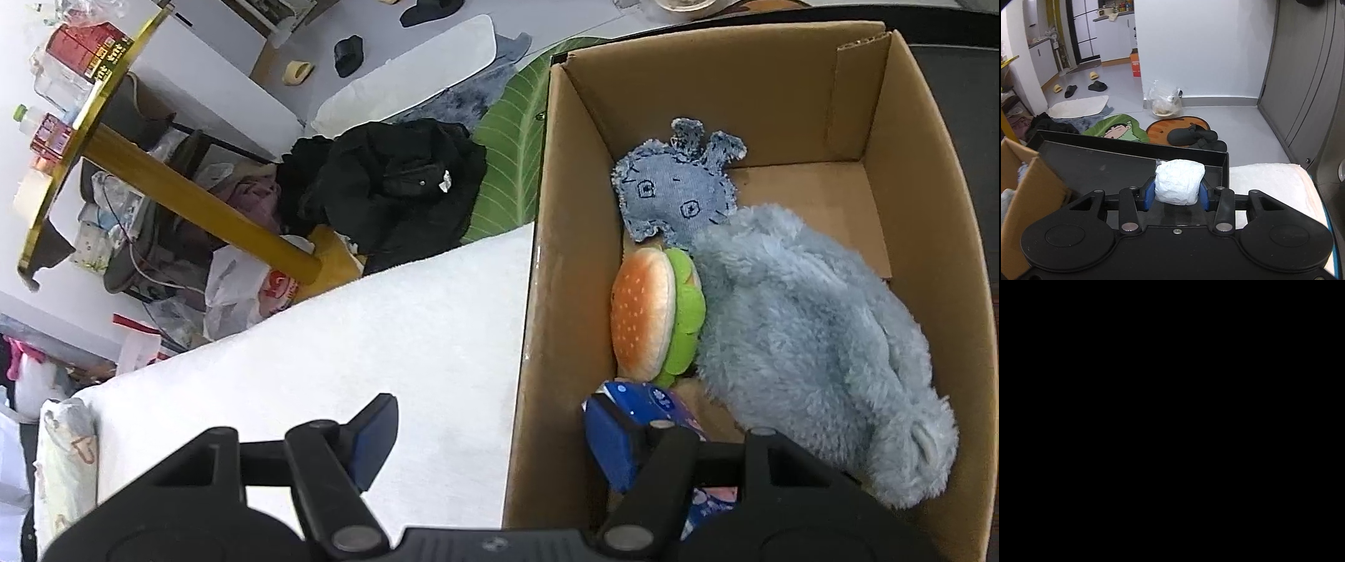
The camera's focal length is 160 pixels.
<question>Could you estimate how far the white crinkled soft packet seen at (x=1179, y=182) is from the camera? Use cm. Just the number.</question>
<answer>11.7</answer>
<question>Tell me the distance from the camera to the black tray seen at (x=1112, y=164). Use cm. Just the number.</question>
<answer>23.5</answer>
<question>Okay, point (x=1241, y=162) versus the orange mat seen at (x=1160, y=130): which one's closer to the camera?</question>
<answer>point (x=1241, y=162)</answer>
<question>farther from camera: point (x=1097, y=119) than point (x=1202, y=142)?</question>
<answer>Yes</answer>
